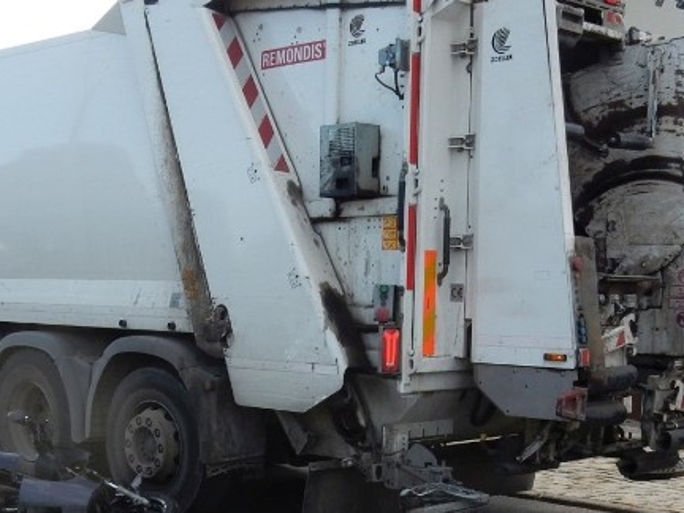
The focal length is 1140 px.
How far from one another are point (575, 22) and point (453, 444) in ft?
8.34

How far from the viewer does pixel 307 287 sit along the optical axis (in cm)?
610

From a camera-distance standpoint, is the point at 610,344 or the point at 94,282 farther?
the point at 94,282

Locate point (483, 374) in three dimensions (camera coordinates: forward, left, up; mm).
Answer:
(6025, -738, -619)

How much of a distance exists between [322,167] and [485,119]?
890 mm

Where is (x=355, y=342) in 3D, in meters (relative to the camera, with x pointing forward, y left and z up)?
(6.06, -0.07, -0.46)

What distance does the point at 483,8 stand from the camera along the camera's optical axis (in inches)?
235

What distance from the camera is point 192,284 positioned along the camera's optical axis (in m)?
6.73

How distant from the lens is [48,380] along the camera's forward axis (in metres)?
7.75

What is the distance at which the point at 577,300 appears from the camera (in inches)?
225

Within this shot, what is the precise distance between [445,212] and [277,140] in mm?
1083

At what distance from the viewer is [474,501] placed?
5.71 m

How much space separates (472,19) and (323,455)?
98.1 inches

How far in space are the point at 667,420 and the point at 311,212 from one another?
237 cm

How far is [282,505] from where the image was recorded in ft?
25.7

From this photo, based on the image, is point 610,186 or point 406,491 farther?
point 610,186

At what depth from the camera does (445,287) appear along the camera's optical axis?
19.7ft

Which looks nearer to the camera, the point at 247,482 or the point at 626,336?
the point at 626,336

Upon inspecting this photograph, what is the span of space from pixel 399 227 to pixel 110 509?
2.29 meters

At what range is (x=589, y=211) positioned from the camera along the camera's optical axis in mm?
7327

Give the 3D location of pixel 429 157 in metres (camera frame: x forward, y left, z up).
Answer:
(5.89, -0.44, 0.50)
